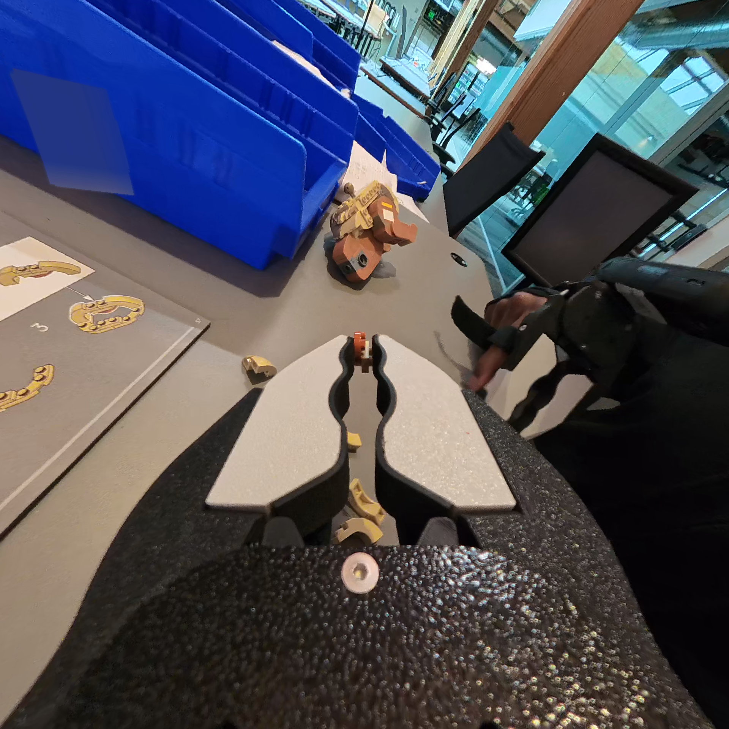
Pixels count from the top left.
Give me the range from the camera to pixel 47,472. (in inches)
4.6 inches
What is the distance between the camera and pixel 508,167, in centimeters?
82.6 centimeters
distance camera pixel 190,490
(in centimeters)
6.5 centimeters
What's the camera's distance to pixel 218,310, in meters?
0.206 meters
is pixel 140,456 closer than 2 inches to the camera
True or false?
False
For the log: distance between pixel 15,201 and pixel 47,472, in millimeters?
173 millimeters
